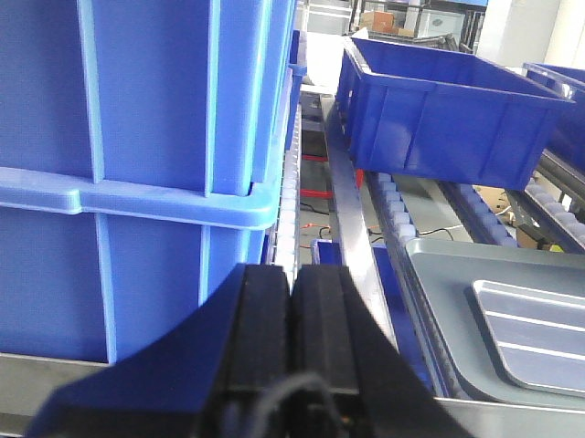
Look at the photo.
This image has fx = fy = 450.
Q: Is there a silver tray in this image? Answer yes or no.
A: Yes.
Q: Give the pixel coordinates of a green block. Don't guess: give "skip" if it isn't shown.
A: skip
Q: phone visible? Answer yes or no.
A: No.
